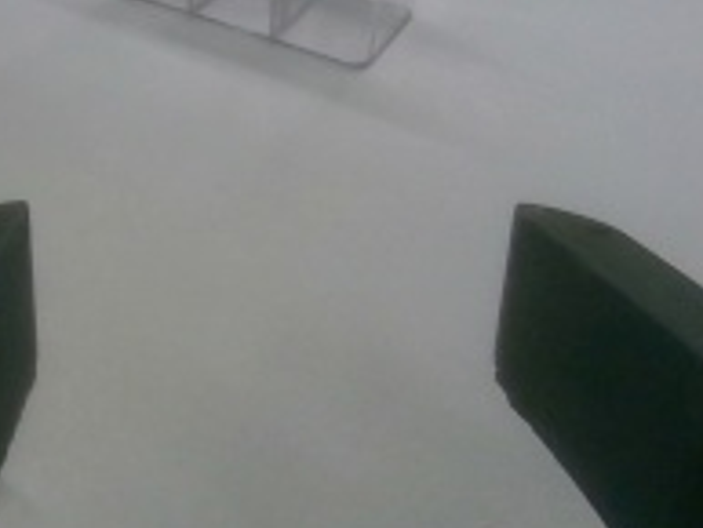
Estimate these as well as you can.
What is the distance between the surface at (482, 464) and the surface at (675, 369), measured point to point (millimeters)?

146 millimeters.

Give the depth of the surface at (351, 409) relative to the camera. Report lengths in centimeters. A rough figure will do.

22 centimeters.

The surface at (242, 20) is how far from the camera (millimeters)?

335 millimeters.

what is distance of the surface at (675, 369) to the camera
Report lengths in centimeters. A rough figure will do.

8 centimeters.

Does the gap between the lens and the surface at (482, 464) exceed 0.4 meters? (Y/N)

N.

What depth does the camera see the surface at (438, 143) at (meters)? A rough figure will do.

0.30 meters.

